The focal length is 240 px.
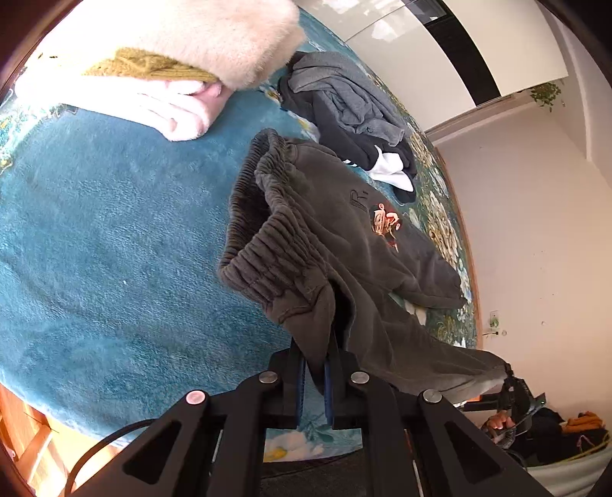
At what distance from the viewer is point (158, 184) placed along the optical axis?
0.558ft

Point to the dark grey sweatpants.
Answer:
(344, 237)

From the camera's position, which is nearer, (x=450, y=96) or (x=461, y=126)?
(x=450, y=96)

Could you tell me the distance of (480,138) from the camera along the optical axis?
216.1cm

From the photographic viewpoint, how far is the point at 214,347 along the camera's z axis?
0.569 feet

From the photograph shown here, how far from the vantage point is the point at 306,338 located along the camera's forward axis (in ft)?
0.32

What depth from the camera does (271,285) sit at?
0.10 meters

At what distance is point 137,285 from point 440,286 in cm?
55.7

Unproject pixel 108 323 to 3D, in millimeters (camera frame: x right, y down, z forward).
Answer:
(-143, 39, 121)

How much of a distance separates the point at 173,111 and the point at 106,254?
0.468ft

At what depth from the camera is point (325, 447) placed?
0.683 feet

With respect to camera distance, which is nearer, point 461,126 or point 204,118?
point 204,118

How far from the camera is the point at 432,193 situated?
798 millimetres

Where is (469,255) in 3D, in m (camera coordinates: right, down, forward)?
(0.858, -0.068, 1.041)

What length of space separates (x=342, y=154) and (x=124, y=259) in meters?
0.34

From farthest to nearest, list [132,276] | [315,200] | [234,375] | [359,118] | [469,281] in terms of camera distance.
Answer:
[469,281] > [359,118] > [315,200] > [234,375] > [132,276]

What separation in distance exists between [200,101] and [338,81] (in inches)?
9.71

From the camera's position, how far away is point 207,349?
169mm
